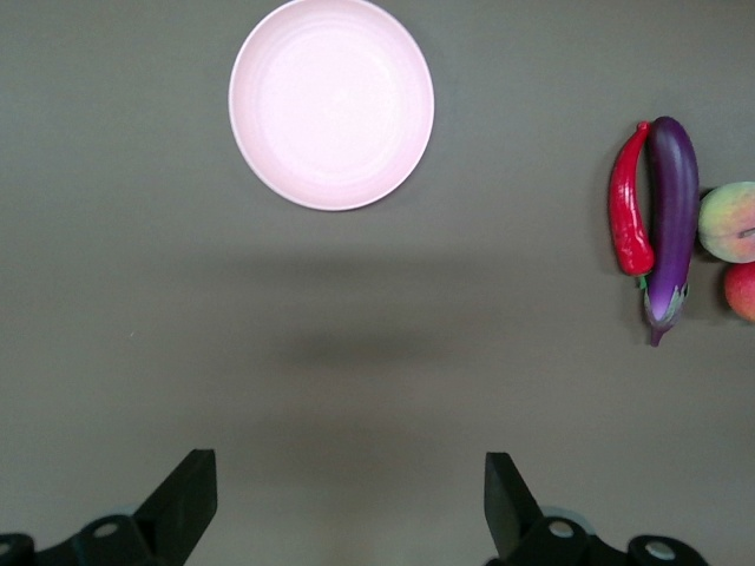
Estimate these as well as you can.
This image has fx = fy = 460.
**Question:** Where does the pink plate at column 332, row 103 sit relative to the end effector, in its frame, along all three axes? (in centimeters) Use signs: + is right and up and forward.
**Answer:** -3.9, +22.1, +31.2

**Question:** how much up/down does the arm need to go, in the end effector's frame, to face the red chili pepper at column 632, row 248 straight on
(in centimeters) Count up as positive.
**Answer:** +7.6

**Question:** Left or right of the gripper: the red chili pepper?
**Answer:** right

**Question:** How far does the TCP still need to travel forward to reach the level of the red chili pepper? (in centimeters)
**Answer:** 32.8

